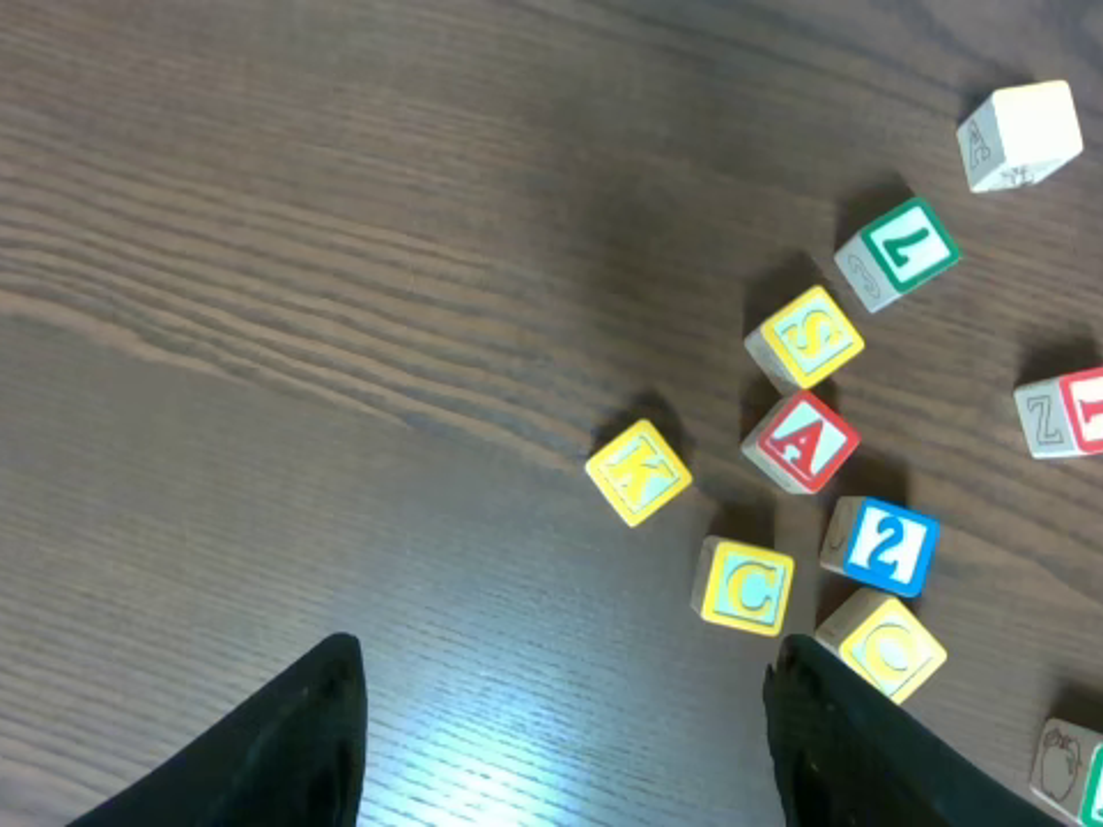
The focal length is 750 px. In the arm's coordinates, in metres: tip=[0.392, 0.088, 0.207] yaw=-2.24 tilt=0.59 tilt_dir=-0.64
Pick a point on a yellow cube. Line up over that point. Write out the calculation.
Yellow cube: at (872, 632)
Where the gripper would land: (564, 565)
Gap right in the picture ≈ 0.113 m
Gap up in the picture ≈ -0.022 m
Picture right, in the arm's axes = (cos(yaw), sin(yaw)) = (cos(-2.24), sin(-2.24)) = (-0.620, -0.784)
Picture up, in the arm's axes = (-sin(yaw), cos(yaw)) = (0.784, -0.620)
Move = gap right · picture right + gap up · picture up = 0.113 · (-0.620, -0.784) + (-0.022) · (0.784, -0.620) = (-0.087, -0.075) m
New position = tip + move = (0.392, 0.088) + (-0.087, -0.075) = (0.305, 0.013) m
Length of the move = √((-0.087)² + (-0.075)²) = 0.115 m
Lined up before moving (within 0.02 m)? 0.115 ≥ 0.02, so no
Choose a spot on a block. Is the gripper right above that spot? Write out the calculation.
Block: at (1021, 141)
Where the gripper would land: (564, 565)
Gap right in the picture ≈ 0.177 m
Gap up in the picture ≈ 0.165 m
Picture right, in the arm's axes = (cos(yaw), sin(yaw)) = (cos(-2.24), sin(-2.24)) = (-0.620, -0.784)
Picture up, in the arm's axes = (-sin(yaw), cos(yaw)) = (0.784, -0.620)
Move = gap right · picture right + gap up · picture up = 0.177 · (-0.620, -0.784) + 0.165 · (0.784, -0.620) = (0.020, -0.241) m
New position = tip + move = (0.392, 0.088) + (0.020, -0.241) = (0.412, -0.153) m
Length of the move = √(0.020² + (-0.241)²) = 0.242 m
Lined up (within 0.02 m)? 0.242 ≥ 0.02, so no
